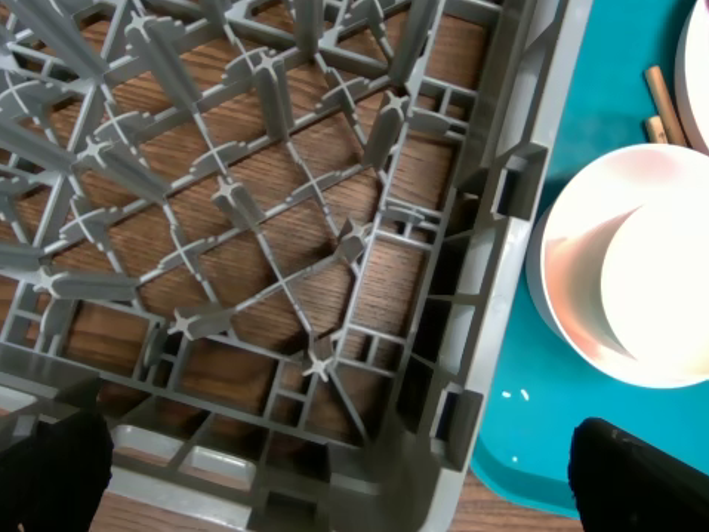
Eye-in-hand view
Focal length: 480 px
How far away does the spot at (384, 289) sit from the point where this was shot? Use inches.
10.7
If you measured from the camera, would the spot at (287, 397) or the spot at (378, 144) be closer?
spot at (378, 144)
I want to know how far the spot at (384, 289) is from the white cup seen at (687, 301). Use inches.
5.5
